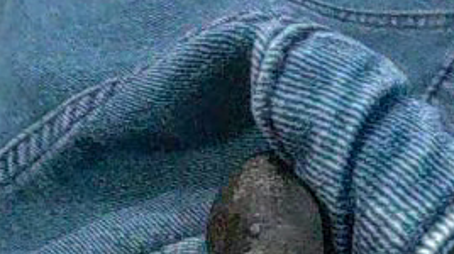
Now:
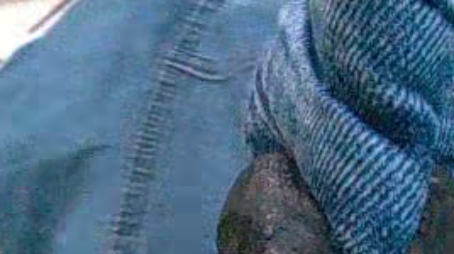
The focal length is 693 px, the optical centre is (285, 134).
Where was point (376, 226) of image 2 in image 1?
moved
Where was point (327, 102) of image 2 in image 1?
moved
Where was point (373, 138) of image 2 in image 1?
moved
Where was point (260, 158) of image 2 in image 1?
on the gripper
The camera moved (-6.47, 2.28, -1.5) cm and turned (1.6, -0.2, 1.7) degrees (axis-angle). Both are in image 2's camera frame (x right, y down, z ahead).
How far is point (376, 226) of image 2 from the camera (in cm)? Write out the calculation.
Same point in image 1: it moved, so can't triangulate
Estimated depth: about 6.8 cm
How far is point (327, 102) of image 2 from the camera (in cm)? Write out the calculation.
Same point in image 1: it moved, so can't triangulate
Estimated depth: about 7.2 cm
